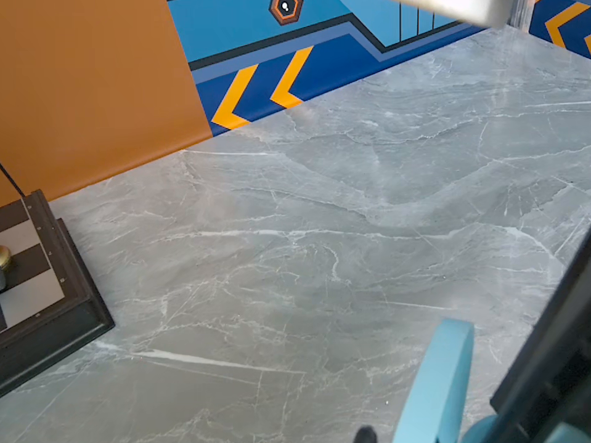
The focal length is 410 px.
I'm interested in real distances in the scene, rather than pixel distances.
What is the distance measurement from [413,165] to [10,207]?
38.5 centimetres

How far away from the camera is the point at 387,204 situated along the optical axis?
0.42m

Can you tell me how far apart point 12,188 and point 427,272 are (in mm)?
439

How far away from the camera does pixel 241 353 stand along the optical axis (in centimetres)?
34.2

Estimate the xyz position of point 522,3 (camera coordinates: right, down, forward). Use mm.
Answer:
(417, -379, 683)

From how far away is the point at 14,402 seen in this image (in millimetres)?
355

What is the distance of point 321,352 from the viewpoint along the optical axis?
0.33m

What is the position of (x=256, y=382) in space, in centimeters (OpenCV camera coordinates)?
(-2.4, 11.1, 32.4)

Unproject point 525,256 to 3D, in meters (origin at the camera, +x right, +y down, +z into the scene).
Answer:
(0.213, 0.031, 0.346)

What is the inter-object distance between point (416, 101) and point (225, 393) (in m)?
0.41

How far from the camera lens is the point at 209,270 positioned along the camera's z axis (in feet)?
1.33

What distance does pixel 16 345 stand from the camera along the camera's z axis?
0.35 metres

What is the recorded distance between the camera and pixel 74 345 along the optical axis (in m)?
0.37

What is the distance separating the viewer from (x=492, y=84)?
55.2cm

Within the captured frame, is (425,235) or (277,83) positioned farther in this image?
(277,83)

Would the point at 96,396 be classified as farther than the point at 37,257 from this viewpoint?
No

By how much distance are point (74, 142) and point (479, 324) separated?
457 millimetres

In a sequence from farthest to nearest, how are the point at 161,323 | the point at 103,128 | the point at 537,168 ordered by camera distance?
the point at 103,128, the point at 537,168, the point at 161,323

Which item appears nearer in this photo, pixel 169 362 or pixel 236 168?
pixel 169 362

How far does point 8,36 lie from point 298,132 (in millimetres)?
276

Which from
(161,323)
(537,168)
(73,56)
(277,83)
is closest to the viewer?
(161,323)

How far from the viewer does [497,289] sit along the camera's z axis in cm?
33.0

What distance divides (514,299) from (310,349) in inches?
6.86
